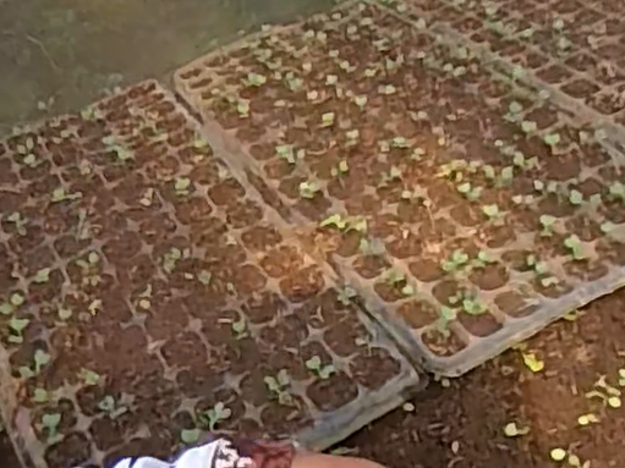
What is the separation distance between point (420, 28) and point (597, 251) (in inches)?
15.03

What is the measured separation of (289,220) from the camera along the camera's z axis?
701 millimetres

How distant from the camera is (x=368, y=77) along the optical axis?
2.730 feet

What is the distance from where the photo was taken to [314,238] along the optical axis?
67.5 cm

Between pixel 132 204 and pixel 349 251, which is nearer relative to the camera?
pixel 349 251

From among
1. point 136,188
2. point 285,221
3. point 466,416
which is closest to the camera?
point 466,416

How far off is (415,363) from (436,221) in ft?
0.51

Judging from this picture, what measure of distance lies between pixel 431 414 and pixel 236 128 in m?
0.39

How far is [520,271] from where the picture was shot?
0.62 m

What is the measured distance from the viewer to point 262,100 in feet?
2.76

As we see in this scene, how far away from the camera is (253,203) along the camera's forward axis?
717mm

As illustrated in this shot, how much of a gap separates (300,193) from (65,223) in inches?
9.04

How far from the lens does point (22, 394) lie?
0.60 meters

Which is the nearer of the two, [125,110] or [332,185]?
[332,185]

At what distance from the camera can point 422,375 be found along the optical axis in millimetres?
561

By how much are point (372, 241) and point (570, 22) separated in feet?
1.30

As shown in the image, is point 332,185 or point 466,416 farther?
point 332,185

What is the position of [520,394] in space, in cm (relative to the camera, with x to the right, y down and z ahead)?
(15.0, 11.6, 56.9)

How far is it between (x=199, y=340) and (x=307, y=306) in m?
0.09

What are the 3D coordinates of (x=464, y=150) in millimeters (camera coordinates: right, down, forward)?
(142, -78, 744)

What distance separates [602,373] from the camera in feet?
1.85

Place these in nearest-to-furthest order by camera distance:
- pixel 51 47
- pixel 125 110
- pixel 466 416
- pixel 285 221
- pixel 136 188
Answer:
pixel 466 416 → pixel 285 221 → pixel 136 188 → pixel 125 110 → pixel 51 47

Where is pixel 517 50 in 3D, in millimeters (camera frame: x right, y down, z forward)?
(216, -193, 843)
